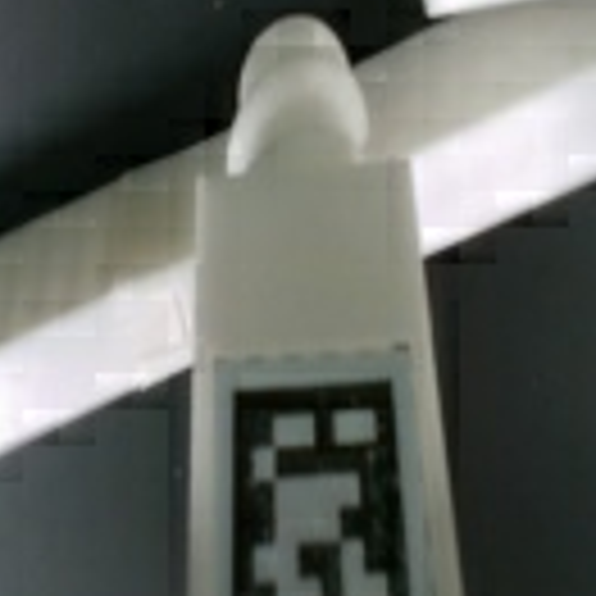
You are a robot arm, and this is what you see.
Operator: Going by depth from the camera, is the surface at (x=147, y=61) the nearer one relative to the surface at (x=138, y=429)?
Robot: Yes
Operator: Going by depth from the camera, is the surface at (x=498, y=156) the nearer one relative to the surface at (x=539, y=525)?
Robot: Yes
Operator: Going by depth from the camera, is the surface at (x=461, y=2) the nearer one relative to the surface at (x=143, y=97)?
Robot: Yes
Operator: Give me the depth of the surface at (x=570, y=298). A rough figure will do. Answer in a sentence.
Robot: The z-distance from the camera to the surface at (x=570, y=298) is 25 cm.
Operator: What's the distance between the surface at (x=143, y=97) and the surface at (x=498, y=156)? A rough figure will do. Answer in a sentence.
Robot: The direct distance between the surface at (x=143, y=97) and the surface at (x=498, y=156) works out to 10 cm.
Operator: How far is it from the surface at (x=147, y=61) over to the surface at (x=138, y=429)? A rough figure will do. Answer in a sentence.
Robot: The surface at (x=147, y=61) and the surface at (x=138, y=429) sit about 8 cm from each other.
